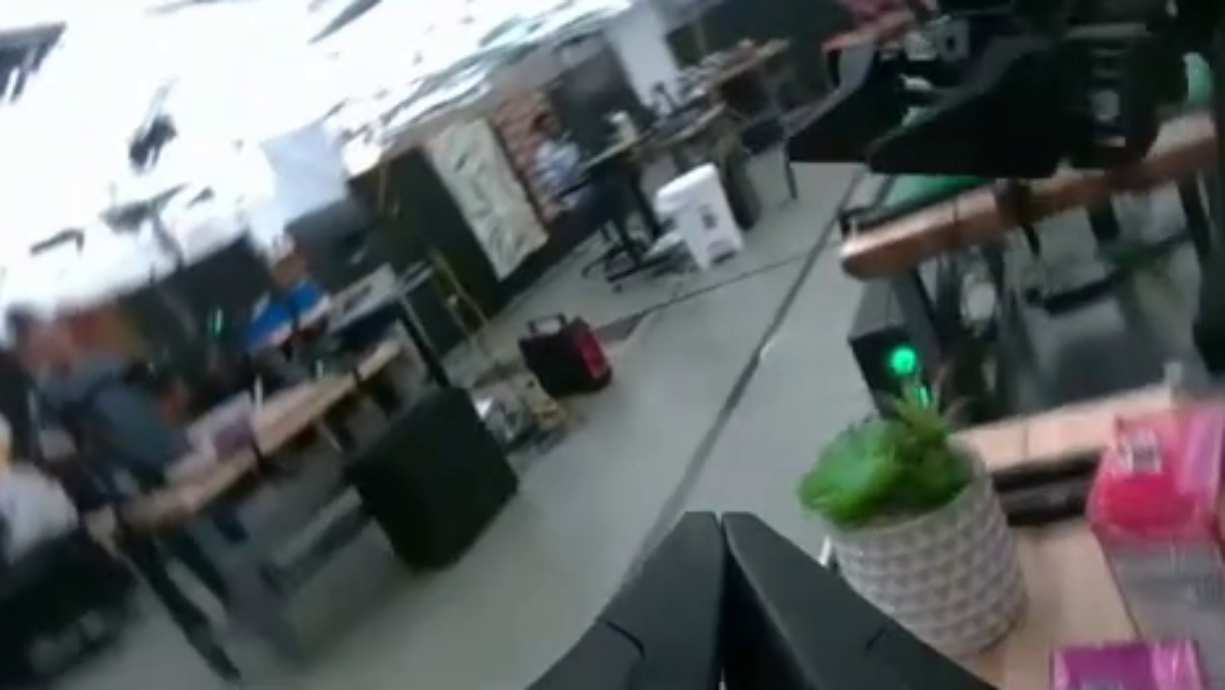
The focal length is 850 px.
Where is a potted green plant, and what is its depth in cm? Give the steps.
Location: (895, 486)
Edges: (852, 425), (991, 642)
Apparent size = sqrt((991 - 852)^2 + (642 - 425)^2) = 258 px
True size: about 19.3 cm
Distance from the camera = focal length * true size / apparent size = 850 * 19.3 / 258 = 63.6 cm
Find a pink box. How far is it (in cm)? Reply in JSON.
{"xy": [1176, 505], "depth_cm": 29.3}
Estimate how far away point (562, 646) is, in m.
2.84
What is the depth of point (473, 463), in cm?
401.1
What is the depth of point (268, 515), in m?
3.85
